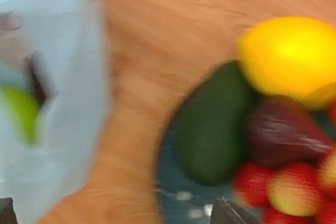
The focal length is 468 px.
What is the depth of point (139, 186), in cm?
41.2
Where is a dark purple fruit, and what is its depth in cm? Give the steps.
Location: (287, 131)
Opposite edges: (247, 139), (316, 124)
Apparent size = √((316 − 247)² + (139 − 124)²) = 71 px
Physical size ≈ 4.6 cm
Distance = focal length × physical size / apparent size = 468 × 4.6 / 71 = 30.3 cm
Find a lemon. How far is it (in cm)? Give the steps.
Location: (296, 59)
Opposite edges: (285, 95), (309, 17)
Apparent size = √((309 − 285)² + (95 − 17)²) = 82 px
Physical size ≈ 6.2 cm
Distance = focal length × physical size / apparent size = 468 × 6.2 / 82 = 35.4 cm
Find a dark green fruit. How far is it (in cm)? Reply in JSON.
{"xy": [211, 122], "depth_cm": 34.9}
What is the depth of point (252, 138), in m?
0.333
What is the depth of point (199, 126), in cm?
35.2
